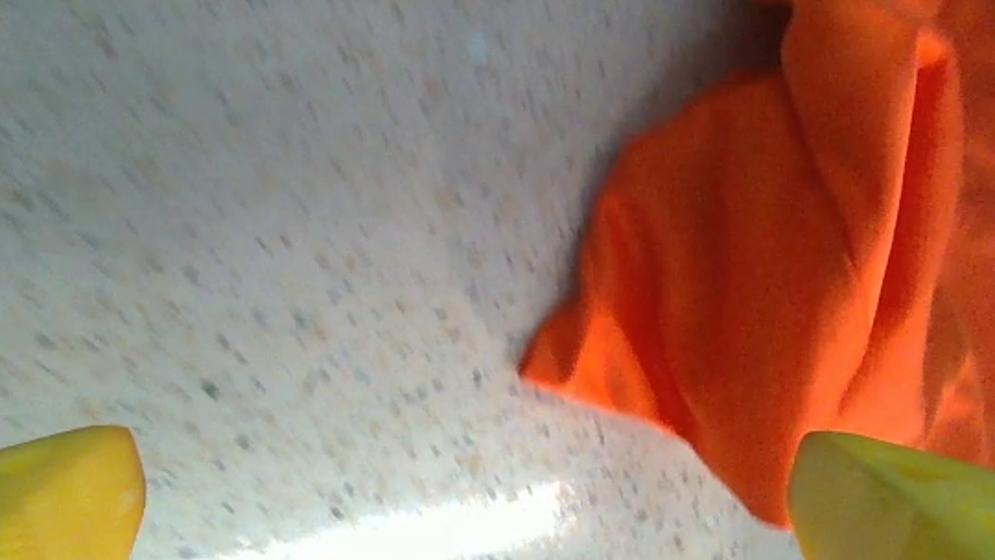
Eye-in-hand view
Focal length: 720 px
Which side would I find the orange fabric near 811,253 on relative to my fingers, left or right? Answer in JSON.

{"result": "right"}

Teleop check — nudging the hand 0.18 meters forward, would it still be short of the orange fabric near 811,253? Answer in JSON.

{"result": false}

